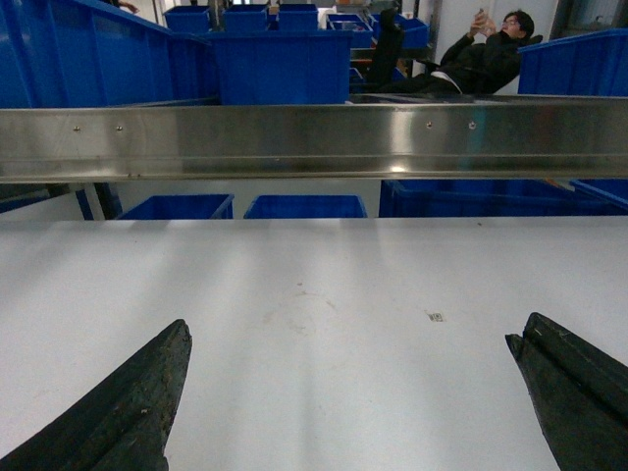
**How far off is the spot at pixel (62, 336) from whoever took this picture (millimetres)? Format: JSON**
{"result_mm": 400}

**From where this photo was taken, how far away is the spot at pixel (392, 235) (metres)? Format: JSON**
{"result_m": 0.576}

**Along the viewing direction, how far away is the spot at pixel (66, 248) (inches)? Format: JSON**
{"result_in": 21.7}

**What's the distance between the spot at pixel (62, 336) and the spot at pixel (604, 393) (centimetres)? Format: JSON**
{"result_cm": 45.9}

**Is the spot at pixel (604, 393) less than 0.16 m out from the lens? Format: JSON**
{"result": true}

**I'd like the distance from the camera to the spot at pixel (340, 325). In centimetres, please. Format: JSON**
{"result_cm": 41.1}

